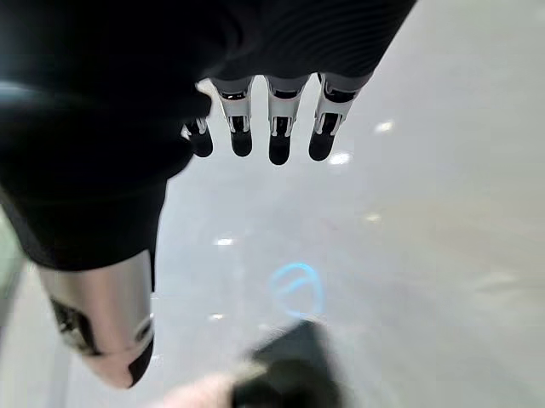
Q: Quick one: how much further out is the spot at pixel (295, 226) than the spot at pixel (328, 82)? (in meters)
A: ~0.228 m
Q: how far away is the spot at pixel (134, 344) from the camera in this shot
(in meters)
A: ~0.073 m
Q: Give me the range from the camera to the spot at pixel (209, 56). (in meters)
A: ~0.055 m
